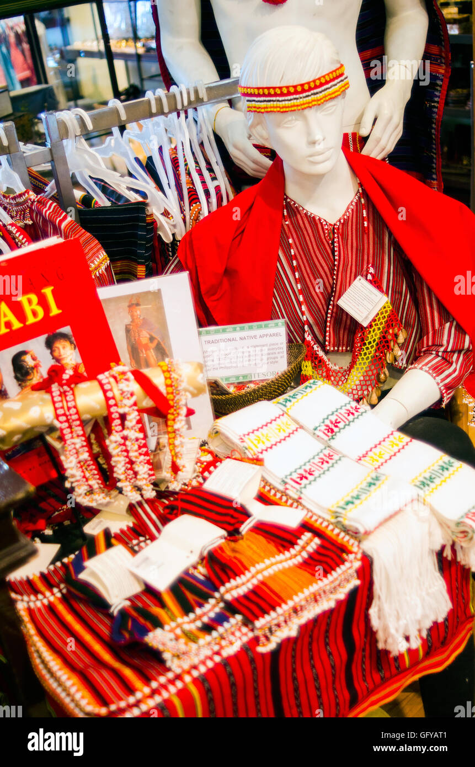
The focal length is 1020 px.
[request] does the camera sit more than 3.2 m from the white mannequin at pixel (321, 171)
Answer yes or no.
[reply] no
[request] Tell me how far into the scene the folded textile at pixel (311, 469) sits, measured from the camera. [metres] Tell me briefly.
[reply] 1.42 m or so.
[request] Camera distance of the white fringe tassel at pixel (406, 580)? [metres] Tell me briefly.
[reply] 1.35 m, roughly.
